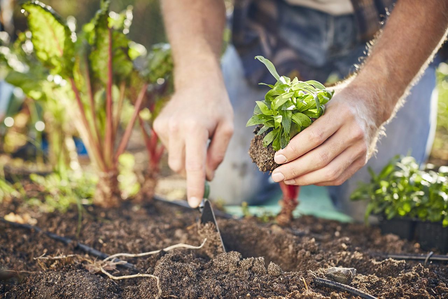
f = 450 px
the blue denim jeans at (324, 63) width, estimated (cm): 42
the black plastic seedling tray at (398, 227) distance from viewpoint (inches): 25
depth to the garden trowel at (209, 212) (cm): 57
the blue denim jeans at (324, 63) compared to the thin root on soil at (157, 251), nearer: thin root on soil
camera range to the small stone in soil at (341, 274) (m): 0.47
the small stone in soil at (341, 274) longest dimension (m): 0.03
